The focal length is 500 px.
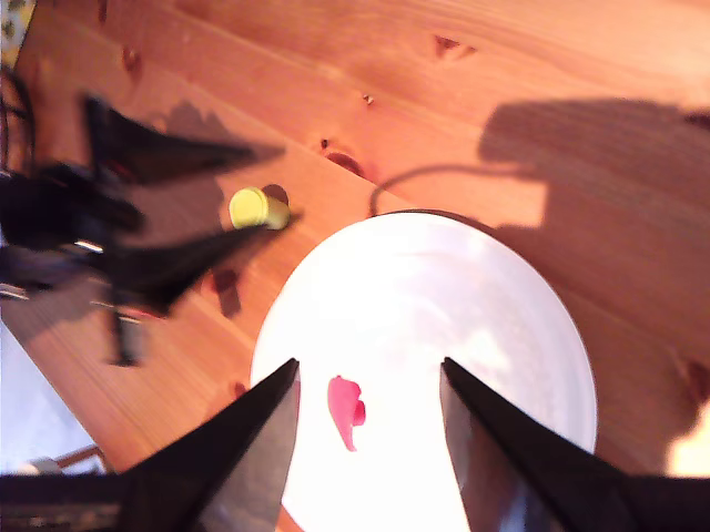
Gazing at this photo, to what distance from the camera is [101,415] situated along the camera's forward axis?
17.72 inches

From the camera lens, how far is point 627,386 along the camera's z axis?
243mm

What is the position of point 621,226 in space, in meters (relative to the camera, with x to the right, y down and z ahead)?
(0.127, -0.019, 0.247)

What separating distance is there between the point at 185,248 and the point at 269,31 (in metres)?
0.184

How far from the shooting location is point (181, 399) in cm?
39.9

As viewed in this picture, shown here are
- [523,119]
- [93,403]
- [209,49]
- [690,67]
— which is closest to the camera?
[690,67]

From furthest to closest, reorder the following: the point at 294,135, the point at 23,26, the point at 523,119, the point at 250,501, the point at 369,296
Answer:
the point at 23,26, the point at 294,135, the point at 369,296, the point at 523,119, the point at 250,501

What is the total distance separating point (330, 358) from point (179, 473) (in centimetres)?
24.7

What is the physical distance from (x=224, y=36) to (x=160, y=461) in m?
0.378

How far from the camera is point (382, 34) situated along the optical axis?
319 mm

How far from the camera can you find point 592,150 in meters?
0.255

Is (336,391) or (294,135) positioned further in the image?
(294,135)

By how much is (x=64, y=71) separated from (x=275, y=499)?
0.534 m

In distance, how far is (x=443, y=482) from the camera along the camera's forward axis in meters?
0.280

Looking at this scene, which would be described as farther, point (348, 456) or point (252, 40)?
point (252, 40)

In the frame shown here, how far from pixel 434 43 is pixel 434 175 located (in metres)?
0.079

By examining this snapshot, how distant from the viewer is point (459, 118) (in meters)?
0.291

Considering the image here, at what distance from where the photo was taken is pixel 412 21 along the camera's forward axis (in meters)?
0.308

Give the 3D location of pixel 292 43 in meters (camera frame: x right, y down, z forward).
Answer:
(-0.048, -0.156, 0.355)

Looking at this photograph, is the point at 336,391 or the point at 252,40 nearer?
the point at 336,391

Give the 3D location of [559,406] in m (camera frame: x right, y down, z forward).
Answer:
(0.095, 0.068, 0.243)

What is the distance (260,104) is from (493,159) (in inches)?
7.10

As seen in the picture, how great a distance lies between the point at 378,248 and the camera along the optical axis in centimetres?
29.7
